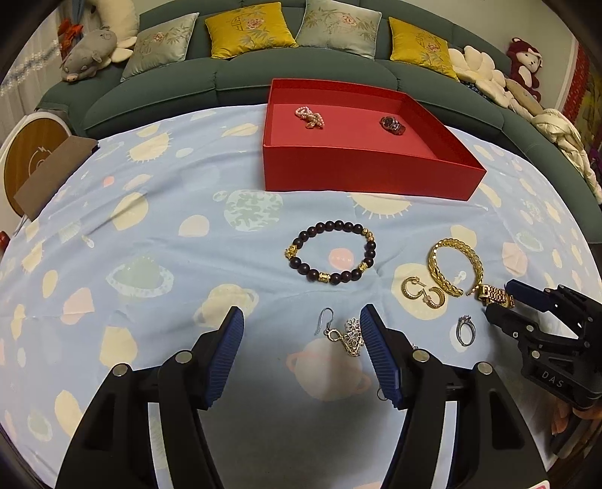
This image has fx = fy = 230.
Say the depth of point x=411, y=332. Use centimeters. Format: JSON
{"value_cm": 14.4}
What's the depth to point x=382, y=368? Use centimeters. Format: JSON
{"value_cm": 8.2}
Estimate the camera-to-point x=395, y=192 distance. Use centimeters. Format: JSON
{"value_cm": 21.7}
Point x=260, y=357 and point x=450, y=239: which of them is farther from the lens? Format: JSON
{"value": "point x=450, y=239"}
